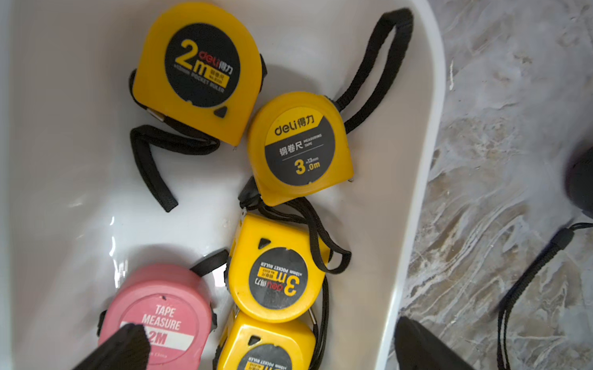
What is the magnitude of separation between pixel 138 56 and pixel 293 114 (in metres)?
0.091

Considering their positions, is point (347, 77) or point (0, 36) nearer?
point (0, 36)

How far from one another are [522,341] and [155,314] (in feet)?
1.009

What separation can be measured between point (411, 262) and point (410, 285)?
0.018 meters

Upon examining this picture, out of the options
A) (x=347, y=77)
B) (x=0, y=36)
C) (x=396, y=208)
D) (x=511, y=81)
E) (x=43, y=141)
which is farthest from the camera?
(x=511, y=81)

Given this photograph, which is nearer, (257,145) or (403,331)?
(403,331)

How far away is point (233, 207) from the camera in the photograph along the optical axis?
16.7 cm

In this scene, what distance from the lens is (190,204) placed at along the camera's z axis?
159mm

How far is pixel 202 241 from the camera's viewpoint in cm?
16.5

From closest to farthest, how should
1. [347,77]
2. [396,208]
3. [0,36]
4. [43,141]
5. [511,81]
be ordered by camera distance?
[0,36], [43,141], [396,208], [347,77], [511,81]

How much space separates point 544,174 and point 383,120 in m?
0.172

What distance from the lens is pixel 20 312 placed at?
9.1 cm

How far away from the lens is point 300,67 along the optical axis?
0.163 m

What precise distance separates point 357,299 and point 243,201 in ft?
0.276

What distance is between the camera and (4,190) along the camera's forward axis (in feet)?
0.263

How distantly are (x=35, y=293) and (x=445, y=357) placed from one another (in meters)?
0.147

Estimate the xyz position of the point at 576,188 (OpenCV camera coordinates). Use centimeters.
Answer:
(21.4, 0.2, 22.8)

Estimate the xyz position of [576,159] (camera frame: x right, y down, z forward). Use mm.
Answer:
(220, -19, 234)

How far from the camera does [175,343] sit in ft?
0.485

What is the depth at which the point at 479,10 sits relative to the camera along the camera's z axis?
190 mm

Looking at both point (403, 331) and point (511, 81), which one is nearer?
point (403, 331)

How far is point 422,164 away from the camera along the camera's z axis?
12.1 centimetres

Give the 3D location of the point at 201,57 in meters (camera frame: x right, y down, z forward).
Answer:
(-0.045, -0.057, 0.123)
